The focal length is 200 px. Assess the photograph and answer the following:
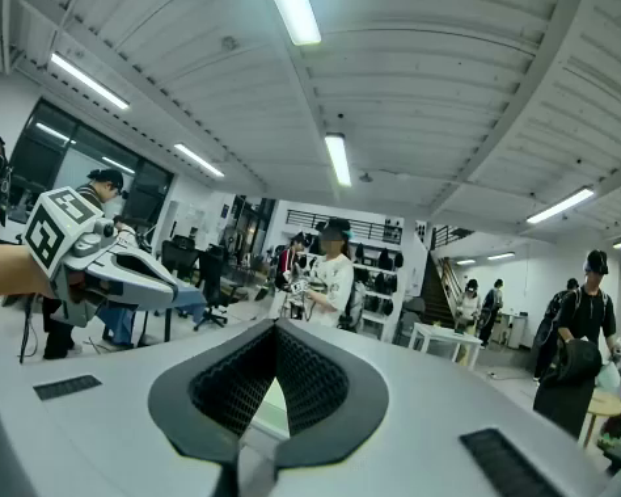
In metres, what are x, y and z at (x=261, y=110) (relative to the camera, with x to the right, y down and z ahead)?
(-0.571, -1.698, 2.052)

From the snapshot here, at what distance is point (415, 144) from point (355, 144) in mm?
771

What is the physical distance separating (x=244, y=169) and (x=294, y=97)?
2.47 metres

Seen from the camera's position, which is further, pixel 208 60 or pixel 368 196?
pixel 368 196

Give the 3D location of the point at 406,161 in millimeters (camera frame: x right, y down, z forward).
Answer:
(1398, -1180, 2571)

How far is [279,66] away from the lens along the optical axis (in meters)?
1.37

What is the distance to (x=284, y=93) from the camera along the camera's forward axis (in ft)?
5.66

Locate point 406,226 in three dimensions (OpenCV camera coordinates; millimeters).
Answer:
(2025, -427, 4038)

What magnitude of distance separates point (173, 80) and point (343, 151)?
225.2 cm

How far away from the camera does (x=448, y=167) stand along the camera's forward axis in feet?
7.84

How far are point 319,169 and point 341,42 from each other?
233.9cm

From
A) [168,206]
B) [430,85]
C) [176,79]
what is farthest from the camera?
[168,206]

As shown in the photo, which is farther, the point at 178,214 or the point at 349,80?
the point at 178,214

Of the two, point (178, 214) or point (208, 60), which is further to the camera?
point (178, 214)

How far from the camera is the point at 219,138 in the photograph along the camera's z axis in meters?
2.84

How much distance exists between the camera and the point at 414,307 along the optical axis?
3.89 metres

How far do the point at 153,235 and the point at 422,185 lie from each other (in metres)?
5.90

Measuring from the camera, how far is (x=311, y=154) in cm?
292.3

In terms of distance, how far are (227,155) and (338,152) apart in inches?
93.46

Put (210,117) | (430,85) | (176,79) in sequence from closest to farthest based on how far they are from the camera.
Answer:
1. (430,85)
2. (176,79)
3. (210,117)

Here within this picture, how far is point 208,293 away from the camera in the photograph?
7.794 ft

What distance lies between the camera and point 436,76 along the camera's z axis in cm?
117.9

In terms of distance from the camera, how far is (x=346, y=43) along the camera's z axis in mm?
1076
